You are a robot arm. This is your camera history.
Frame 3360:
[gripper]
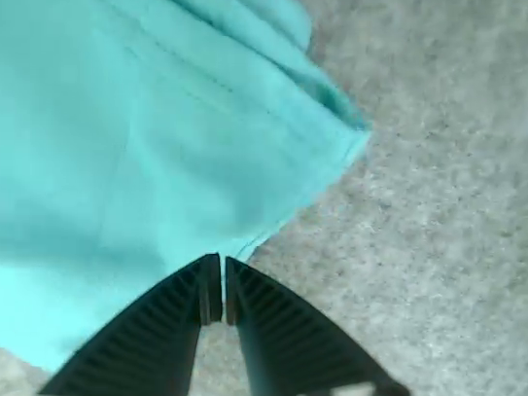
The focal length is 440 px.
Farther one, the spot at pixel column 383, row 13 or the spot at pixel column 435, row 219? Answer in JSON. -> {"value": "spot at pixel column 435, row 219"}
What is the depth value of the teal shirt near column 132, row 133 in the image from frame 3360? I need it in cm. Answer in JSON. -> {"value_cm": 14.7}
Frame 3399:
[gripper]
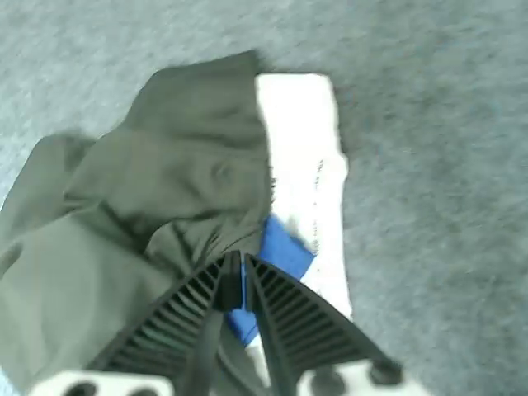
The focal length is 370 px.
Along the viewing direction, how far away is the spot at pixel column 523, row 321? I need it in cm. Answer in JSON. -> {"value_cm": 25.2}
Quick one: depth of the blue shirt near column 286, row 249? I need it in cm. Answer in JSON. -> {"value_cm": 26.6}
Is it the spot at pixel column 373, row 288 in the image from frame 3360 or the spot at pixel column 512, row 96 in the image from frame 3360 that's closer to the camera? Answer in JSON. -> {"value": "spot at pixel column 512, row 96 in the image from frame 3360"}
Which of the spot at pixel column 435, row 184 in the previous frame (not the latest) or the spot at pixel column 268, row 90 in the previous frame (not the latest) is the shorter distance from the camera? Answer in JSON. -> {"value": "spot at pixel column 268, row 90 in the previous frame (not the latest)"}
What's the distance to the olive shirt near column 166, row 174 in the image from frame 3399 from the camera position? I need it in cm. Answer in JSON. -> {"value_cm": 27.7}
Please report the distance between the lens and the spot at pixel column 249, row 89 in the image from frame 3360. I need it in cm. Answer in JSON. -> {"value_cm": 14.0}
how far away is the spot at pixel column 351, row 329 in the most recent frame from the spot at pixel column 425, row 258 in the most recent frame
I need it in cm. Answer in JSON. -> {"value_cm": 19.7}
